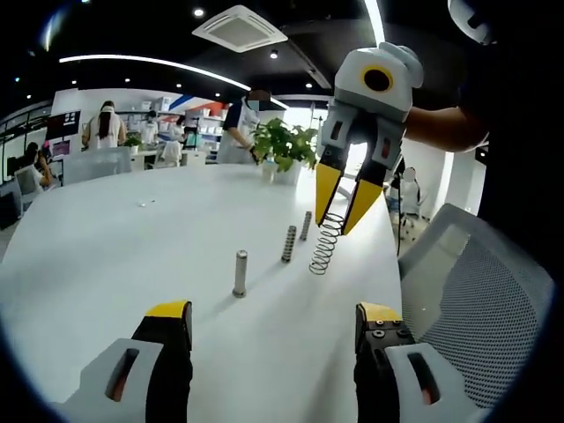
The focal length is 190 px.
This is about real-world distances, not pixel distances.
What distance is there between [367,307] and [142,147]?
3.640 metres

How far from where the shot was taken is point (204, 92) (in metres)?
4.110

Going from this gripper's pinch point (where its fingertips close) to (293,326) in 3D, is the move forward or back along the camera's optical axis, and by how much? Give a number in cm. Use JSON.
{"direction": "forward", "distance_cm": 5.4}

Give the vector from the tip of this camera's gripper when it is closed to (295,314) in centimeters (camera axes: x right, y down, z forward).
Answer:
(1.7, 4.7, 7.1)

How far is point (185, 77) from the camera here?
3.399 metres

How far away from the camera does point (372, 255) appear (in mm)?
341

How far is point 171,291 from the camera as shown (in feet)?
0.590

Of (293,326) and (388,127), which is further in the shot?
(293,326)

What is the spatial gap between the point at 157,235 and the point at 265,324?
0.244m

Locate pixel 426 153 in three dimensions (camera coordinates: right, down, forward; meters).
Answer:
(3.784, -1.651, 3.385)

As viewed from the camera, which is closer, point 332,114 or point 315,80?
point 332,114

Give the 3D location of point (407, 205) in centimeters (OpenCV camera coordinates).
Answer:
(243.7, -24.2, 285.5)

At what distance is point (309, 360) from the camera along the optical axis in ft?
0.429

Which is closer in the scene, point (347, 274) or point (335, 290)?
point (335, 290)

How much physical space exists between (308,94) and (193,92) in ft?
10.584

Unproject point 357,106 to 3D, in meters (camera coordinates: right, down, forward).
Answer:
(0.080, -0.112, 0.148)

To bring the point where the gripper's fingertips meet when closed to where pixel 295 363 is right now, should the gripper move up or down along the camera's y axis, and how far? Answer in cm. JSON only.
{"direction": "down", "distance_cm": 7.0}

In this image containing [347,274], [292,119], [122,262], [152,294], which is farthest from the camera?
[292,119]

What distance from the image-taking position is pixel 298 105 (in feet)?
15.718

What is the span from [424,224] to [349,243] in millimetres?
4957

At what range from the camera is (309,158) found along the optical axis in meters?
0.868

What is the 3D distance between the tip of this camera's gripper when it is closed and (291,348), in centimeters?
6.9

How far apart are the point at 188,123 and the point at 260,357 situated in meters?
4.182

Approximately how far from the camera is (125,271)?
0.180 metres

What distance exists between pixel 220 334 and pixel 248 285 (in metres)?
0.081

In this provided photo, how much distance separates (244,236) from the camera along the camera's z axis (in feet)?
1.119

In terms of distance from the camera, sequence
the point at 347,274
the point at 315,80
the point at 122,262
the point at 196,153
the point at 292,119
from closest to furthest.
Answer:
the point at 122,262, the point at 347,274, the point at 196,153, the point at 315,80, the point at 292,119
